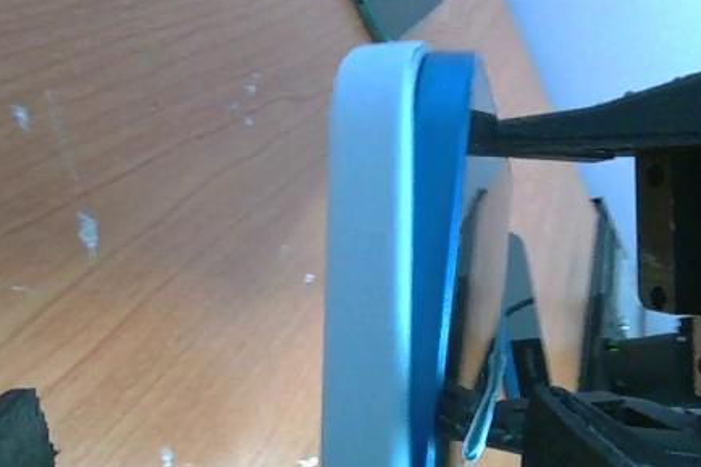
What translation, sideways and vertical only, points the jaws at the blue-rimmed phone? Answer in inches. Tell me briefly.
Approximately 0.7 inches to the right and 1.3 inches up.

